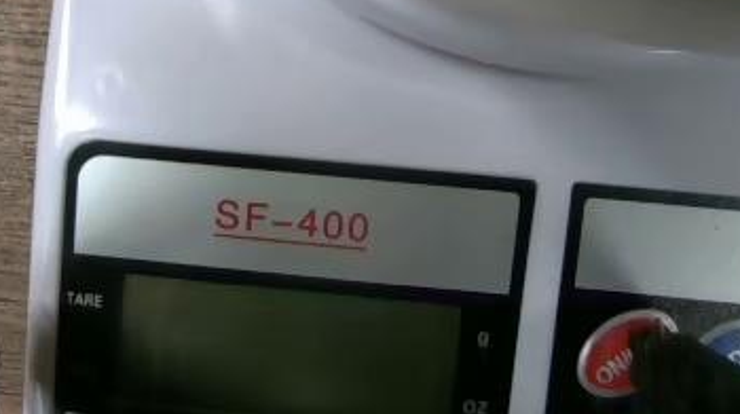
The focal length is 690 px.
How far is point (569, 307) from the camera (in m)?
0.099
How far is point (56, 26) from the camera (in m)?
0.103
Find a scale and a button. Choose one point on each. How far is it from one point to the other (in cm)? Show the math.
Scale: pixel (282, 77), depth ~ 10.0 cm
Button: pixel (616, 360), depth ~ 9.9 cm
Gap in the image plane ~ 6.4 cm
Depth gap = 10.0 - 9.9 = 0.1 cm
Straight-line distance = sqrt(gap in the image plane**2 + depth gap**2) = sqrt(6.4**2 + 0.1**2) = 6.4 cm
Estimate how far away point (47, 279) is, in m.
0.102
